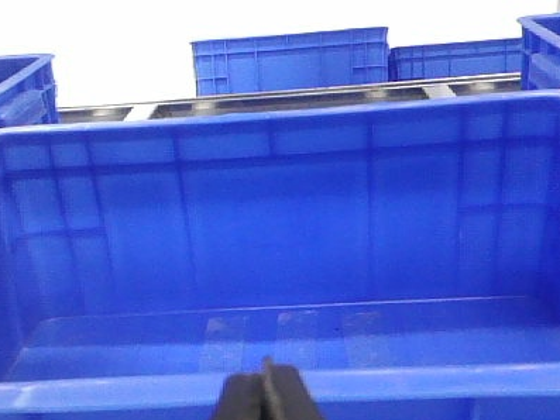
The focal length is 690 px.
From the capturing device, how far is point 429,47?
1.857 m

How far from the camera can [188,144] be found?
500 mm

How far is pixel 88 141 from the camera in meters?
0.502

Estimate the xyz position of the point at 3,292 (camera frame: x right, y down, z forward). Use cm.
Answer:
(-20.2, 6.0, 49.9)

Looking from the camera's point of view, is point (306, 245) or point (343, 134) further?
point (306, 245)

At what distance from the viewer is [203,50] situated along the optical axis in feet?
4.991

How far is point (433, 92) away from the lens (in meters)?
1.143

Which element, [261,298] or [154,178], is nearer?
[154,178]

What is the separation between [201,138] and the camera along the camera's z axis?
0.499 meters

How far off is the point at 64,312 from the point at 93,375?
0.277 feet

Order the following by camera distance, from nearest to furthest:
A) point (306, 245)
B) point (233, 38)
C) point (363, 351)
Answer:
1. point (363, 351)
2. point (306, 245)
3. point (233, 38)

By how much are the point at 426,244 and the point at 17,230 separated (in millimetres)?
310

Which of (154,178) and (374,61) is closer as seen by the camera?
(154,178)

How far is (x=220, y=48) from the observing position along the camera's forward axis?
1.521 metres

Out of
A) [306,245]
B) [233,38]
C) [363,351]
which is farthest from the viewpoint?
[233,38]

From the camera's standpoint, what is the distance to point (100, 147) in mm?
503

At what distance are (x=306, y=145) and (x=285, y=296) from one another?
0.125 m

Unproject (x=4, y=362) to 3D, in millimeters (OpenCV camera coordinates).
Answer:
(-197, 110, 490)

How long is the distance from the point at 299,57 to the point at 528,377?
1.374 m

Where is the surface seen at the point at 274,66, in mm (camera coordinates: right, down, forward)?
(-13, -312, 1531)

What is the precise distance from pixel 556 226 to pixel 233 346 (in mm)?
248

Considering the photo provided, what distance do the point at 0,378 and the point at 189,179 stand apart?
0.195 meters

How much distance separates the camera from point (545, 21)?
0.796 meters
